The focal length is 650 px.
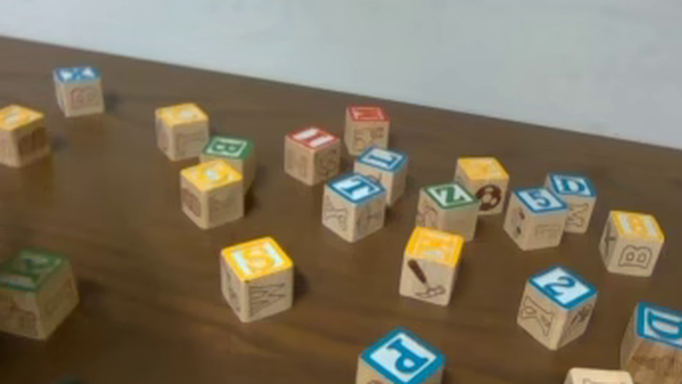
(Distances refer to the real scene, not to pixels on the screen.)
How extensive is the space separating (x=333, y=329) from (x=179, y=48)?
1.320ft

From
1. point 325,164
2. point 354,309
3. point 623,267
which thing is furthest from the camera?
point 325,164

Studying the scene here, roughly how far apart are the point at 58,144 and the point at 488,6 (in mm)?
370

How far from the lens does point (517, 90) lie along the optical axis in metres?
0.596

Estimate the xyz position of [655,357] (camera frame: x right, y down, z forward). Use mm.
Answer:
(163, 85, 316)

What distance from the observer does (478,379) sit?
32.8cm

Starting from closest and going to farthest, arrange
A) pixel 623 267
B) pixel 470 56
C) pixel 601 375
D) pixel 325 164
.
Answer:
1. pixel 601 375
2. pixel 623 267
3. pixel 325 164
4. pixel 470 56

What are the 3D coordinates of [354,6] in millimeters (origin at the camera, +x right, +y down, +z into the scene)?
(15, -169, 596)

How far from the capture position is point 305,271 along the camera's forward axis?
1.295 ft

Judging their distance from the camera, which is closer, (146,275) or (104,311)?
(104,311)

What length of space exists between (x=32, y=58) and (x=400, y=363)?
0.518 m

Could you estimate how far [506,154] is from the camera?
549mm

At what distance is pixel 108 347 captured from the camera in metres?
0.335

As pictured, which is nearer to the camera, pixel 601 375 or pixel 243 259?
pixel 601 375

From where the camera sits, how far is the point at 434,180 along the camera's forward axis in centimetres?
50.2

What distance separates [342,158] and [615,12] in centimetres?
27.2

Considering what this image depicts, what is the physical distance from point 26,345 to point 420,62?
0.406 metres

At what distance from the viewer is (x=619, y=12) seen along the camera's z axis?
0.541 metres

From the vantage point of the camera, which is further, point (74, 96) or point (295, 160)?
point (74, 96)

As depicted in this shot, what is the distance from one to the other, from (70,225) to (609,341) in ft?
1.095

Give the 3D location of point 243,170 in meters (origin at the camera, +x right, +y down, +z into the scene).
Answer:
(-0.064, -0.015, 0.450)

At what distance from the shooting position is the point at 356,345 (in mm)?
345

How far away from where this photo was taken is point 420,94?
2.039 ft
